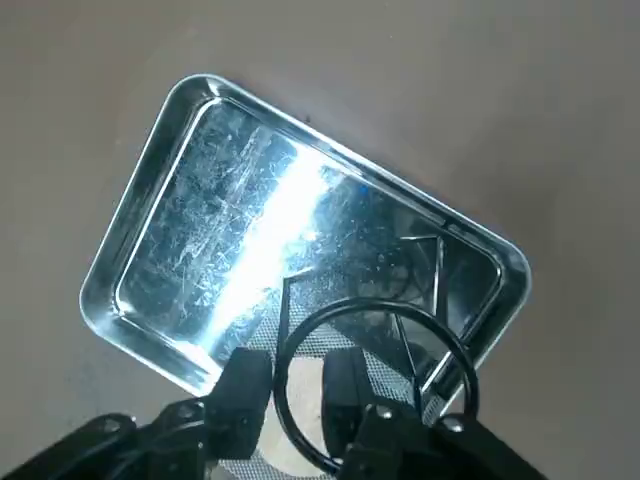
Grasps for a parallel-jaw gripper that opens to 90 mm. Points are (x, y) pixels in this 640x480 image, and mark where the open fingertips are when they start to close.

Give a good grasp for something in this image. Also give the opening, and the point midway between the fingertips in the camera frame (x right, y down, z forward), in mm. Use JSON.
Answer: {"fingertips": [[262, 141], [264, 76]], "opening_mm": 42, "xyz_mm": [-40, -90, 258]}

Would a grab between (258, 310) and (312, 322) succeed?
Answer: Yes

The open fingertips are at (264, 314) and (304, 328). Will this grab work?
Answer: Yes

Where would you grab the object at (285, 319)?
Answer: [[271, 315], [298, 318]]

